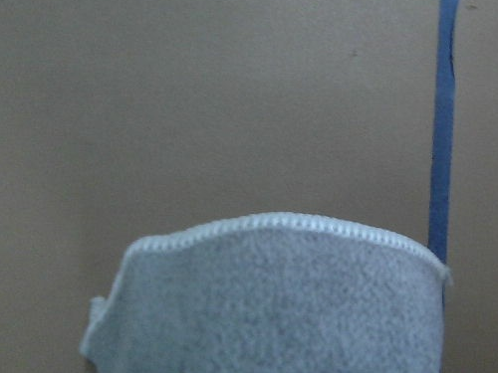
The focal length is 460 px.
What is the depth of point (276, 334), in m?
0.146
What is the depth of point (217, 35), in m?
0.205
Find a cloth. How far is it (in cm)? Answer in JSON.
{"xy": [261, 324], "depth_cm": 14.7}
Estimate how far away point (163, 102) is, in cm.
20.3
